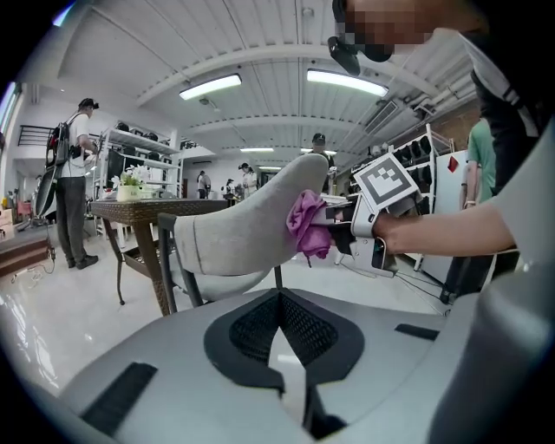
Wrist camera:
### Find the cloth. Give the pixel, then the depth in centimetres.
[308, 226], 26.0 cm

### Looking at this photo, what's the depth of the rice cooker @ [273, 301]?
The camera can't see the rice cooker from here.

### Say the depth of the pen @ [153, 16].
I can't answer that: there isn't a pen in the photo.

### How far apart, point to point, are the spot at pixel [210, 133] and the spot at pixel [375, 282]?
Roughly 558.8 cm.

